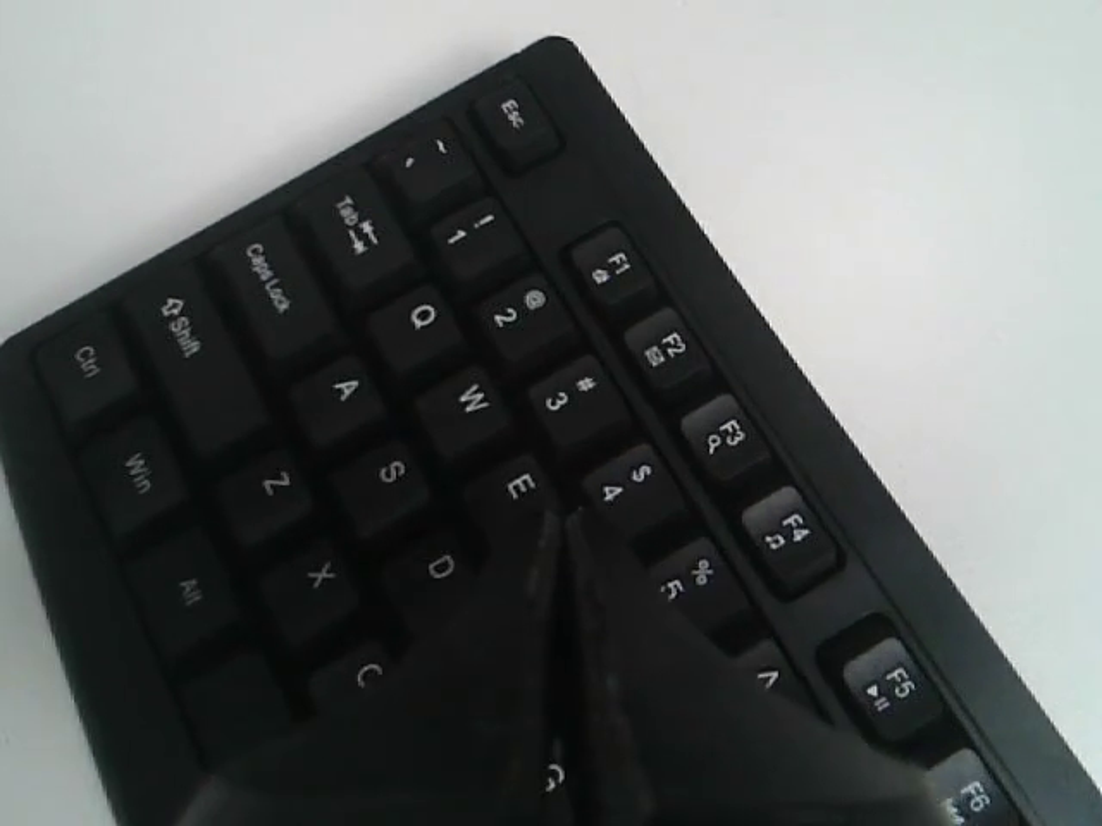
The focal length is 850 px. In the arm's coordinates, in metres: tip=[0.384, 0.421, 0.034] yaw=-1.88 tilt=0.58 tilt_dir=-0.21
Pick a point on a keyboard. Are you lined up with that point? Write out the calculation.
Keyboard: at (472, 326)
Spot straight below the gripper: (565, 609)
Gap right in the picture ≈ -0.017 m
Gap up in the picture ≈ 0.051 m
Picture right, in the arm's axes = (cos(yaw), sin(yaw)) = (cos(-1.88), sin(-1.88)) = (-0.304, -0.953)
Picture up, in the arm's axes = (-sin(yaw), cos(yaw)) = (0.953, -0.304)
Move = gap right · picture right + gap up · picture up = -0.017 · (-0.304, -0.953) + 0.051 · (0.953, -0.304) = (0.054, 0.001) m
Goal = tip + move = (0.384, 0.421) + (0.054, 0.001) = (0.438, 0.422) m
Length of the move = √(0.054² + 0.001²) = 0.054 m
Lined up (within 0.02 m)? 0.054 ≥ 0.02, so no
